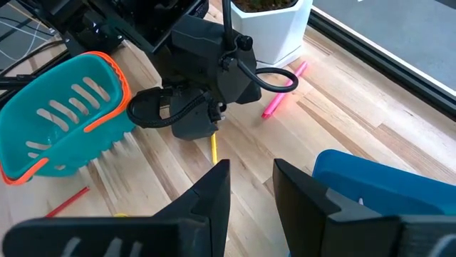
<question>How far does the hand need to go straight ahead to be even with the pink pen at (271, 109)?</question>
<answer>0.283m from the fingertips.</answer>
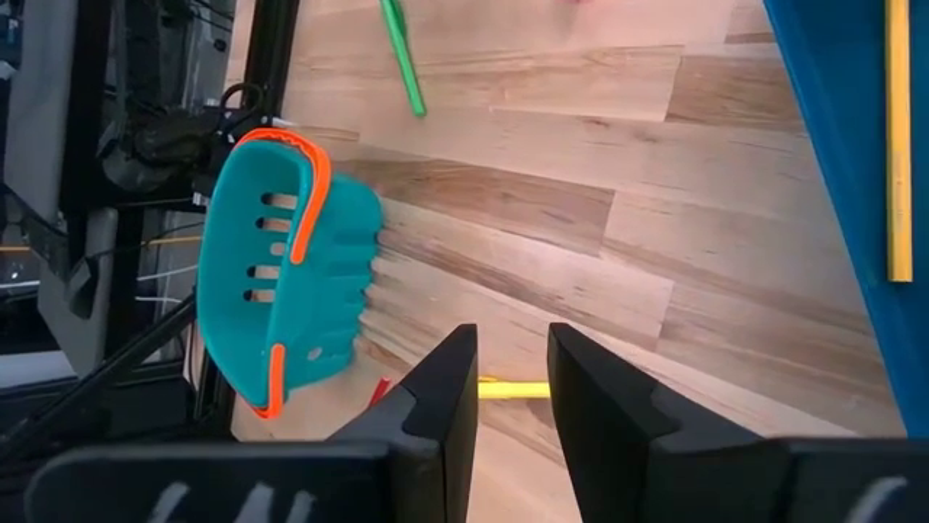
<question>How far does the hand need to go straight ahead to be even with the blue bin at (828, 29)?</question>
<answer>0.155m from the fingertips.</answer>
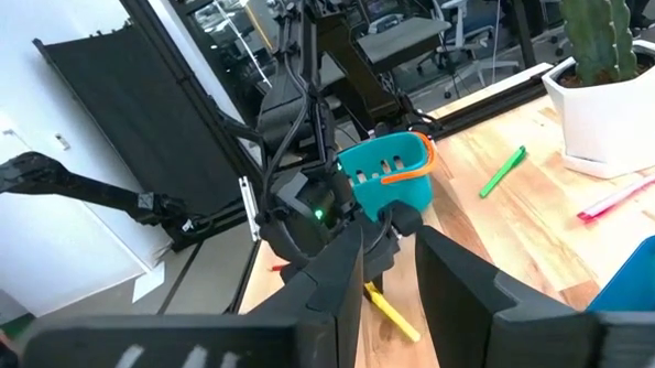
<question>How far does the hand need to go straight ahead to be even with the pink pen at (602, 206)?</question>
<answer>0.307m from the fingertips.</answer>
